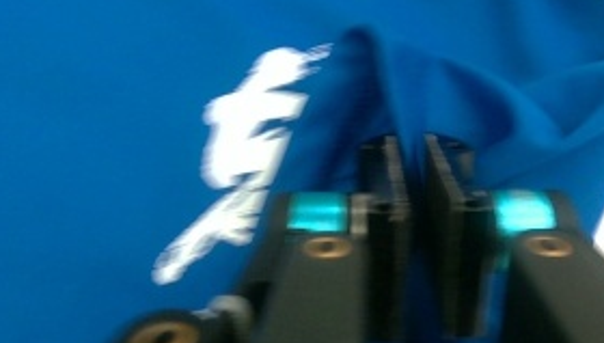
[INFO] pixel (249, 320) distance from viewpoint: 2.6 in
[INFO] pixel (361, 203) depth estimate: 3.3 in
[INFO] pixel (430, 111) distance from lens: 4.6 in
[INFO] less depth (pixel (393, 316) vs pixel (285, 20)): pixel (393, 316)
